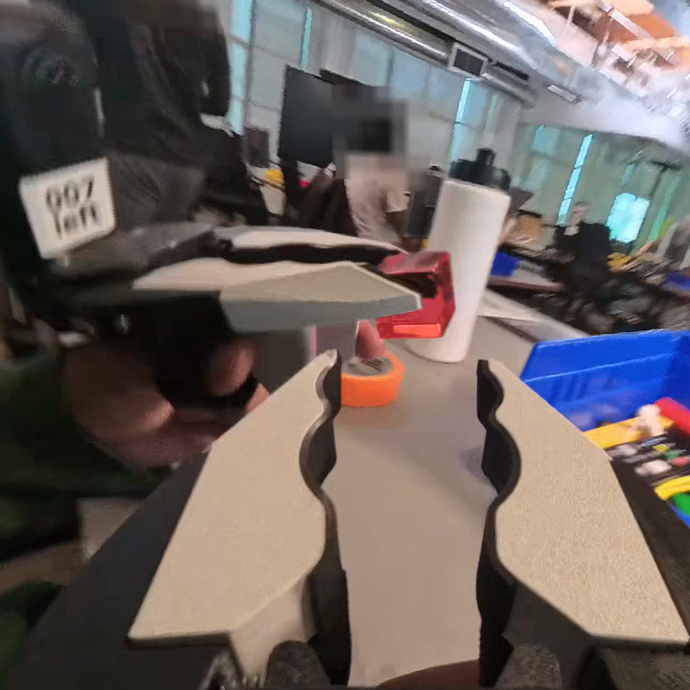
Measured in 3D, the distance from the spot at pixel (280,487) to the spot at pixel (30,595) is 27.4 cm.
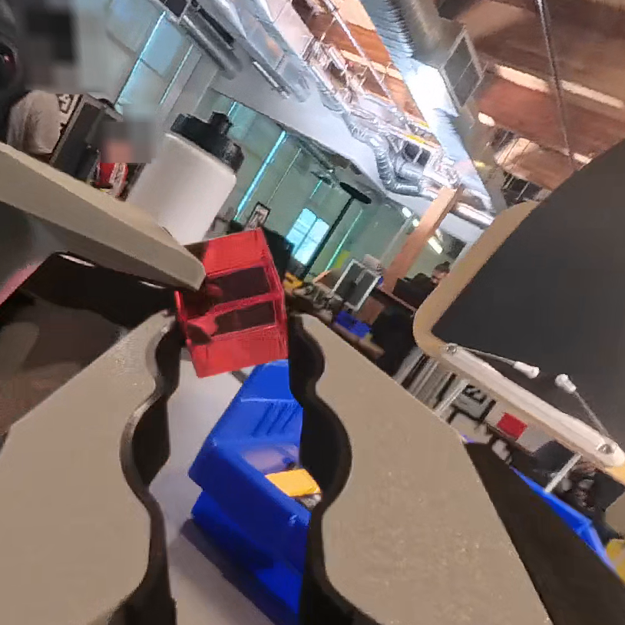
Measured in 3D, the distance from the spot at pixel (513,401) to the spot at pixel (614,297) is 16.1 cm.
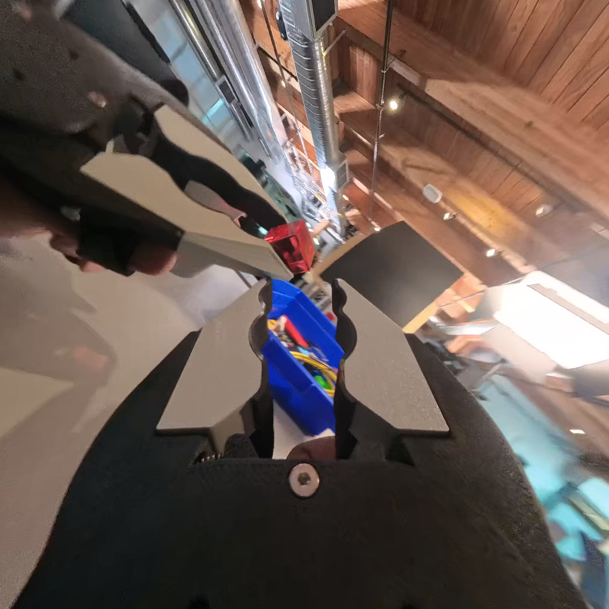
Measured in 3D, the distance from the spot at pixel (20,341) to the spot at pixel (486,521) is 20.5 cm.
